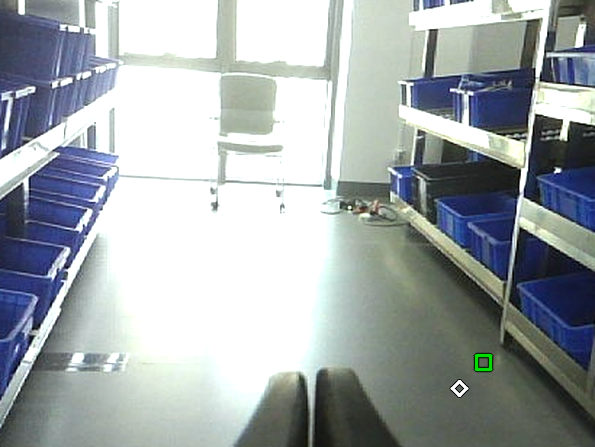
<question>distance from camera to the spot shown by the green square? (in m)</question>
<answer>Close to 2.59 m.</answer>
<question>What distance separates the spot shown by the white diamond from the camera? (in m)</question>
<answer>Looks like 2.36 m.</answer>
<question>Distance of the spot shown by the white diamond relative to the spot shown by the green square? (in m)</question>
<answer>Close to 0.27 m.</answer>
